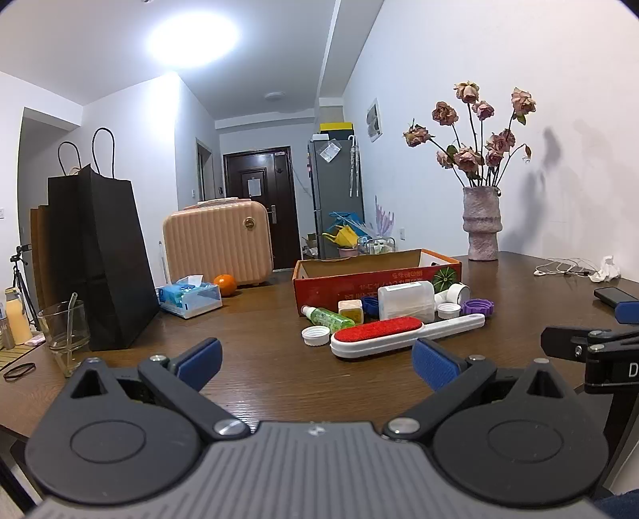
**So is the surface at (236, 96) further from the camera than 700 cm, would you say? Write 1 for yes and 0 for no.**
0

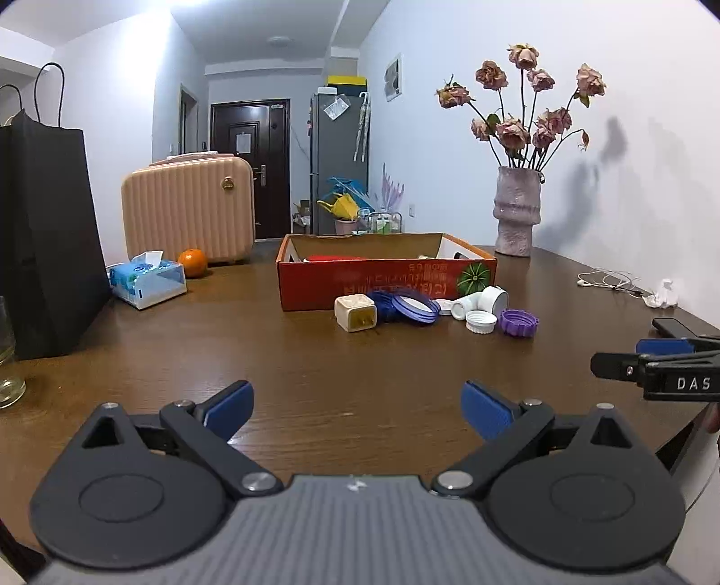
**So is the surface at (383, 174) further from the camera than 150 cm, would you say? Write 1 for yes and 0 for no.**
1

